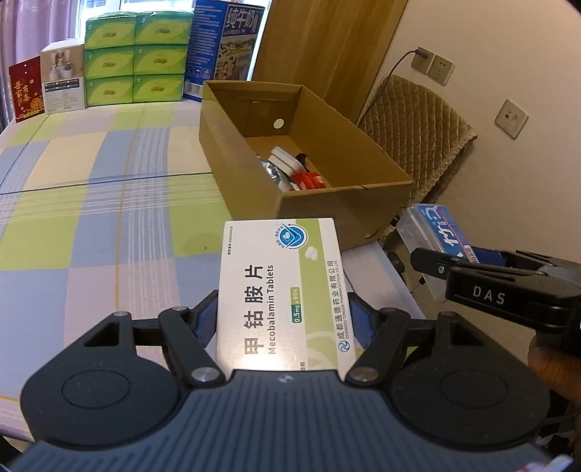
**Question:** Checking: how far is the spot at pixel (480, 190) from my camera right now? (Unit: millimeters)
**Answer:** Estimated at 647 mm.

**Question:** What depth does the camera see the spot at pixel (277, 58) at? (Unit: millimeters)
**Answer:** It's 740 mm away.

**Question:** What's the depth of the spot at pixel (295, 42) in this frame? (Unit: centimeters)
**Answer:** Its depth is about 71.3 cm.

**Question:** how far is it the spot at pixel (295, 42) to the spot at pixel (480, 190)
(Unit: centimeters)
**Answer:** It's about 73.2 cm.

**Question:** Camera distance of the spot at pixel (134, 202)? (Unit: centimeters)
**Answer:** I'd say 36.3 cm.

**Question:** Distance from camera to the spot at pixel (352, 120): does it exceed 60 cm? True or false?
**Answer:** True.

